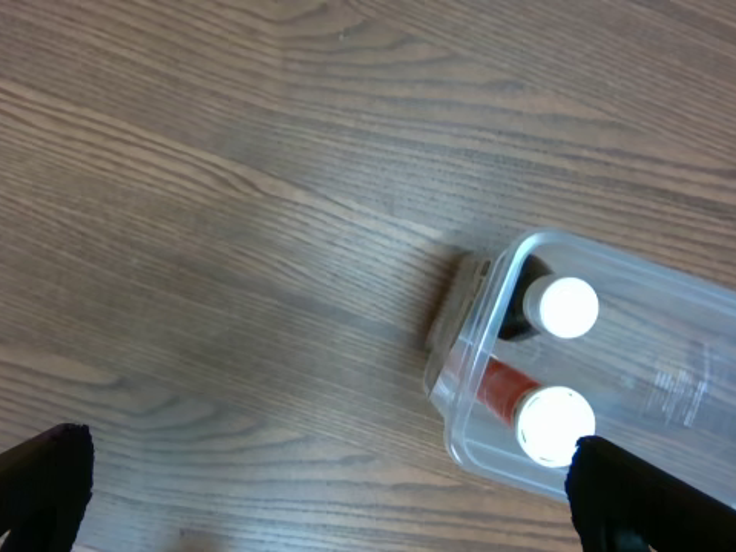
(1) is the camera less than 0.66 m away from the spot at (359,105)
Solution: Yes
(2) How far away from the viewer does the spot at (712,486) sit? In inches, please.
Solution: Looks like 15.7 in.
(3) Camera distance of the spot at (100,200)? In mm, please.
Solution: Estimated at 313 mm.
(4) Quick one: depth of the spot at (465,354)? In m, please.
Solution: About 0.288 m.
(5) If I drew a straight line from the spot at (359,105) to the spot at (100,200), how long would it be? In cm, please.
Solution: roughly 18.4 cm
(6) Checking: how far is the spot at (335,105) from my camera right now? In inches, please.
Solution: Somewhere near 13.2 in.
